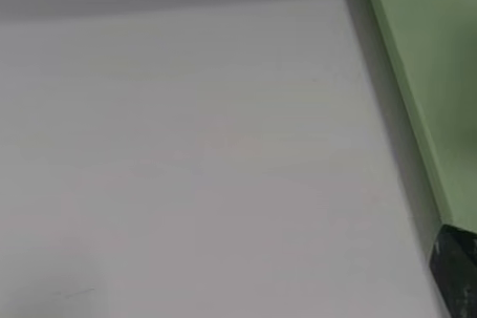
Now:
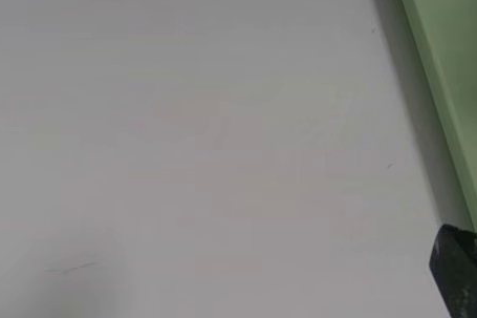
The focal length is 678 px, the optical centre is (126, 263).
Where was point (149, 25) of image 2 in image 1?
[150, 68]
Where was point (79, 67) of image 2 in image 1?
[84, 106]
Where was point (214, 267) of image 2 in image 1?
[209, 293]
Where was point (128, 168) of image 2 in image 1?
[129, 200]
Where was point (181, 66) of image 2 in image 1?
[180, 106]
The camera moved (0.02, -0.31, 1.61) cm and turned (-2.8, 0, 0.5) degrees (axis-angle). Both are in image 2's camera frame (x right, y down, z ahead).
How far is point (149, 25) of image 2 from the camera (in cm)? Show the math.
Match in image 1: (150, 68)
Lens distortion: small
Without the rotation = (150, 68) rotated by (2.8, 0, -0.5) degrees = (148, 31)
Disparity in y = 31 - 25 = 6 px, too small to triangulate
Estimated depth ~ 27.8 cm
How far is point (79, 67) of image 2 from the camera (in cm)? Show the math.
Match in image 1: (84, 106)
Lens distortion: small
Without the rotation = (84, 106) rotated by (2.8, 0, -0.5) degrees = (82, 71)
Disparity in y = 71 - 67 = 4 px, too small to triangulate
Estimated depth ~ 27.0 cm
